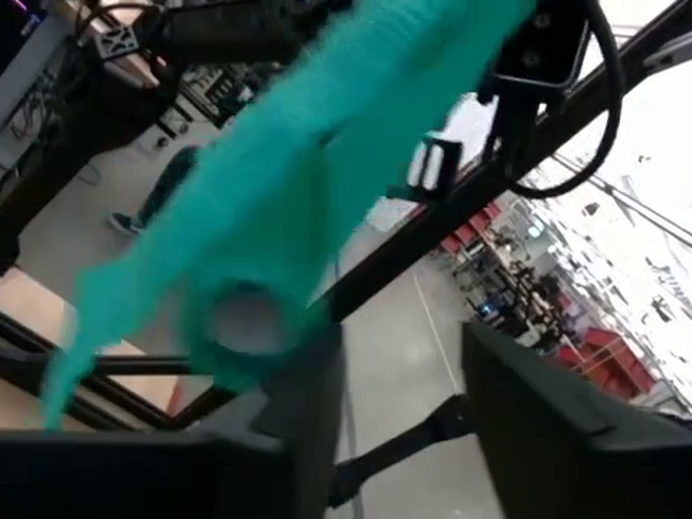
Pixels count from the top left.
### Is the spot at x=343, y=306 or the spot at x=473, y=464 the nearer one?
The spot at x=343, y=306.

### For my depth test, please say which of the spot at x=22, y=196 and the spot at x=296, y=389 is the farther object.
The spot at x=22, y=196.

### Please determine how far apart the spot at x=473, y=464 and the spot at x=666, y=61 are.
~3.83 meters.

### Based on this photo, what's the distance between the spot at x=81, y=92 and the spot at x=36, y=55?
~1.73 meters.

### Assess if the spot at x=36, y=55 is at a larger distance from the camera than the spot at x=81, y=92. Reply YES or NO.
YES.

